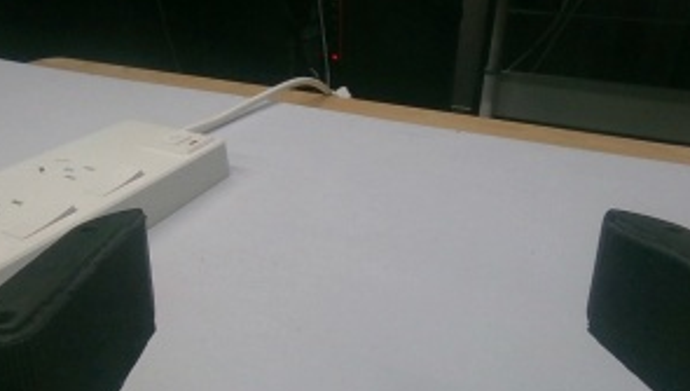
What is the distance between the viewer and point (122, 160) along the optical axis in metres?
0.29

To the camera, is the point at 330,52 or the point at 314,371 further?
the point at 330,52

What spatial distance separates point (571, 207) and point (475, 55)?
1.70m

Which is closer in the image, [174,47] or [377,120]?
[377,120]

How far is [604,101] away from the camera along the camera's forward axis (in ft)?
5.22

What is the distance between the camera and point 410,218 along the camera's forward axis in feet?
0.94

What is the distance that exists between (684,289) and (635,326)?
0.01 m

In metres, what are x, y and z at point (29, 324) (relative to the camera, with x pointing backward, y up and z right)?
(-0.058, -0.015, -0.038)

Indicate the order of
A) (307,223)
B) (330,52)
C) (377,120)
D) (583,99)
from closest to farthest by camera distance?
1. (307,223)
2. (377,120)
3. (583,99)
4. (330,52)

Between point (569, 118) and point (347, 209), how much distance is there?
1.57 meters

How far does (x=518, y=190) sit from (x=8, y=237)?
0.913 feet

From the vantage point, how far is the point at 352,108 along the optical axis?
0.51 m

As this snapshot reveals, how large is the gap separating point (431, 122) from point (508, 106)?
4.553 ft

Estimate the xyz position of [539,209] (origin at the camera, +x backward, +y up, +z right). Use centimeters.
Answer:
(-30.2, -0.8, 11.2)

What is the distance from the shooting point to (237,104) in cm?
45.8

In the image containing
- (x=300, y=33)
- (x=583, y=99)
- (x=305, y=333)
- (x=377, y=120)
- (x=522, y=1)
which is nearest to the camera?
(x=305, y=333)

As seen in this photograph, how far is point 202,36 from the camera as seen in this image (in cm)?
172.3

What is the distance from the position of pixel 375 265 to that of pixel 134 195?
0.13 metres

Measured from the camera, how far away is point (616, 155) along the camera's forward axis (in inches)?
14.98

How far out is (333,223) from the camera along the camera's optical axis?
280 millimetres

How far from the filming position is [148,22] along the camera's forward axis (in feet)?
5.21

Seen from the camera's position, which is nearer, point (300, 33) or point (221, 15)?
point (221, 15)

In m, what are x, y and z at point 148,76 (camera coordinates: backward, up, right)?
(-0.614, 0.147, -0.243)
